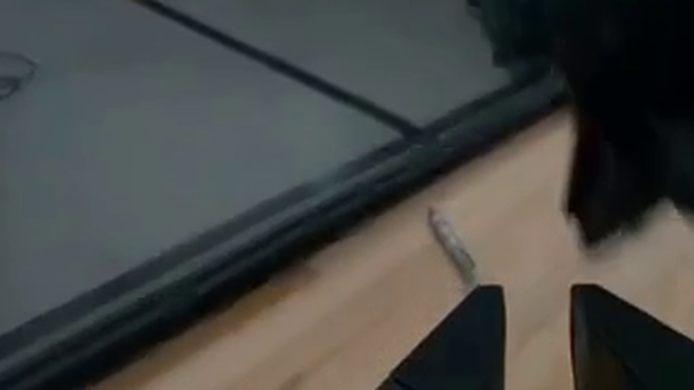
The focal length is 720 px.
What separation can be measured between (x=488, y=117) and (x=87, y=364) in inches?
12.50

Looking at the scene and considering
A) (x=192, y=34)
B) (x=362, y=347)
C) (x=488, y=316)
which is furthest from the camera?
(x=192, y=34)

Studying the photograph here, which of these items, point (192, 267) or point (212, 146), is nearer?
point (192, 267)

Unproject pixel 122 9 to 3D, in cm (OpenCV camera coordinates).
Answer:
(-94.0, -79.5, 329.8)

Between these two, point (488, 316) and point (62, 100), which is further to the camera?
point (62, 100)

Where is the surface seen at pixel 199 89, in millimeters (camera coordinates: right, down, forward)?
(-497, -368, 2628)

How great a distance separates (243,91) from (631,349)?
258.5 centimetres

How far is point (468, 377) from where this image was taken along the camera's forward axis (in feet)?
0.24

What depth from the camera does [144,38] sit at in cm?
301.4

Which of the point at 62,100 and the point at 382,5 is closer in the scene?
the point at 62,100

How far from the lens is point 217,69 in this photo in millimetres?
2768

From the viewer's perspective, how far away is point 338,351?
1.203 feet

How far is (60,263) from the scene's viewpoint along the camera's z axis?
1.84 metres

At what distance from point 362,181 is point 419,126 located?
194.1 cm

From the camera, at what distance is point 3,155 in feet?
7.51

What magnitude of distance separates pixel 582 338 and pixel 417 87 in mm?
2576

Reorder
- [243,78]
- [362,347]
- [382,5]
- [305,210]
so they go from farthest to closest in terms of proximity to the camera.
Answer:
[382,5] > [243,78] > [305,210] > [362,347]

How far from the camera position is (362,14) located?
3.25m

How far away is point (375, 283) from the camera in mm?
408

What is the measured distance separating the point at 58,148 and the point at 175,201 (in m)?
0.49

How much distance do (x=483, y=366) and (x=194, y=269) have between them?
0.34 meters

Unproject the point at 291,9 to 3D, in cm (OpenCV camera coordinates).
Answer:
(-22.9, -82.1, 327.5)

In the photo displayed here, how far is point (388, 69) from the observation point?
2751mm
